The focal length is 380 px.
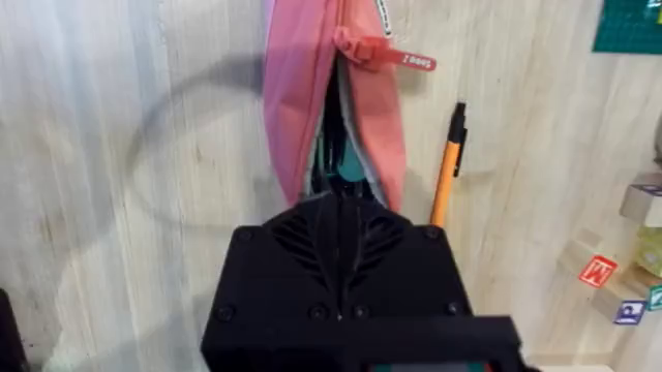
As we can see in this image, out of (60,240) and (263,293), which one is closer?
(263,293)

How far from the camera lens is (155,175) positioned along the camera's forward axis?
1.006ft

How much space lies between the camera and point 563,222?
1.198 feet

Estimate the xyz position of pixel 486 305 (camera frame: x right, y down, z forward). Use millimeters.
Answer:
(155, 128, 388)

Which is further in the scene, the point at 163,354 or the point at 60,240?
the point at 163,354

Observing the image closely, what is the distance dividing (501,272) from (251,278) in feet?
1.052

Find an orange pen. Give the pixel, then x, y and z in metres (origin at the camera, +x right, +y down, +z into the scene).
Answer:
(447,171), at (0.096, -0.008, 0.325)

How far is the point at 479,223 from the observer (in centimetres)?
35.5

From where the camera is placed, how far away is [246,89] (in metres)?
0.293

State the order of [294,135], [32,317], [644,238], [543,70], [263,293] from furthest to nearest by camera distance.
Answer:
[644,238] > [32,317] > [543,70] > [294,135] > [263,293]

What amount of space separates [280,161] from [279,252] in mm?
104

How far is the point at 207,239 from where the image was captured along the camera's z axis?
330mm

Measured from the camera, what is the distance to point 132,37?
273 millimetres

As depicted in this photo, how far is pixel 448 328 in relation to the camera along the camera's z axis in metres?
0.101

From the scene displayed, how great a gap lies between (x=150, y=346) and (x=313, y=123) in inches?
11.41

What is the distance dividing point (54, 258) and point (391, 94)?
1.019ft

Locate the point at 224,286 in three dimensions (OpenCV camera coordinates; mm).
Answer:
(-36, 35, 123)

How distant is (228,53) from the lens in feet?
0.929
